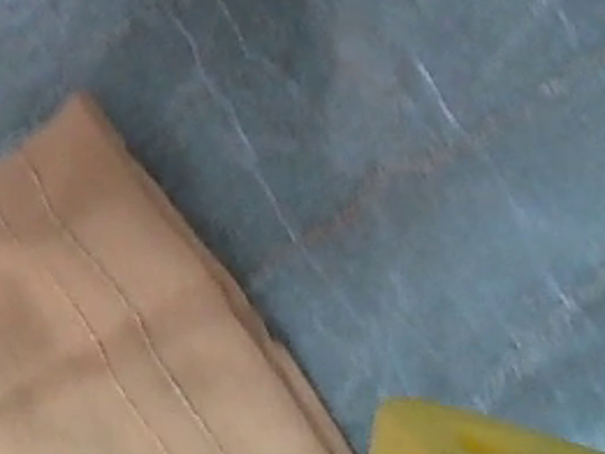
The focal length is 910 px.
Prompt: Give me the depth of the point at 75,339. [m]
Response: 0.122 m

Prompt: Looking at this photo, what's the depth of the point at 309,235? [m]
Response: 0.123 m

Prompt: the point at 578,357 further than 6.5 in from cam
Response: no

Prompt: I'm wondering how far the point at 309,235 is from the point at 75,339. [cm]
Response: 3.4 cm

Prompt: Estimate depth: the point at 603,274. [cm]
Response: 12.8 cm

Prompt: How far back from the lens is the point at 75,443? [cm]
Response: 12.6 cm

